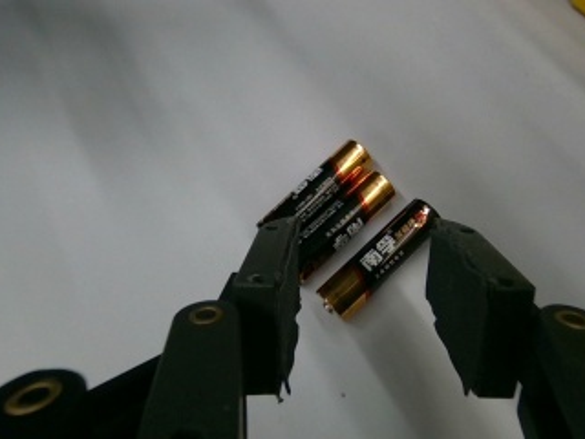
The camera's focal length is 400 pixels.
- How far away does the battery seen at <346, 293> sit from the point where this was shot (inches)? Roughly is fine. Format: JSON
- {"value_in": 5}
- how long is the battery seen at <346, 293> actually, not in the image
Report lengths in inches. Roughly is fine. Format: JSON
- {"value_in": 2}
